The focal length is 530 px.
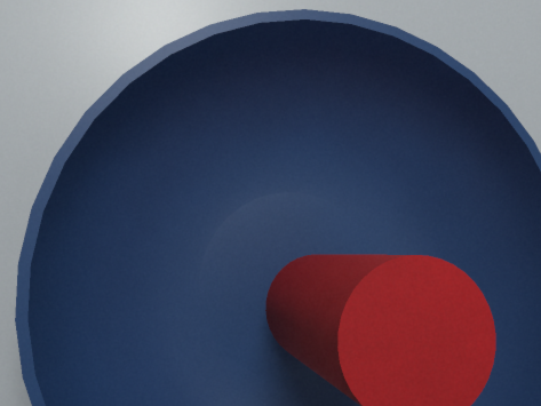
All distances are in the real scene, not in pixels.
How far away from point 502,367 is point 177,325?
10.8 cm

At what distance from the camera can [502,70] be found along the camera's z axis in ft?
0.71

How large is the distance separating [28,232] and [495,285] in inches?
5.84

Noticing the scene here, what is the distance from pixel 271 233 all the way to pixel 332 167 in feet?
0.11

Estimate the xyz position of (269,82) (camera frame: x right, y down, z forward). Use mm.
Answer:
(0, -39, 173)

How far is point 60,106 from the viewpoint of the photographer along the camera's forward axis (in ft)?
0.58

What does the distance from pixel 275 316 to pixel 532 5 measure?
0.546 feet

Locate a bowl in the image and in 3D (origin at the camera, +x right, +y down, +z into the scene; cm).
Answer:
(260, 194), at (-0.4, -0.3, 18.6)

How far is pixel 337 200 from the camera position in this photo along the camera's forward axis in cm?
19.2

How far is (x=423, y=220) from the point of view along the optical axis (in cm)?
19.3

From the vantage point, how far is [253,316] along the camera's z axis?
0.18 m

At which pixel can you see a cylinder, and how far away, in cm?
(387,332), 11.4 cm

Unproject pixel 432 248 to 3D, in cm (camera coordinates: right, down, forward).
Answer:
(5.8, 1.6, 19.3)

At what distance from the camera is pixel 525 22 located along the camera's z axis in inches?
8.68

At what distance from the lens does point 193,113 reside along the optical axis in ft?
0.55

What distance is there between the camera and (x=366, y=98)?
7.10 inches
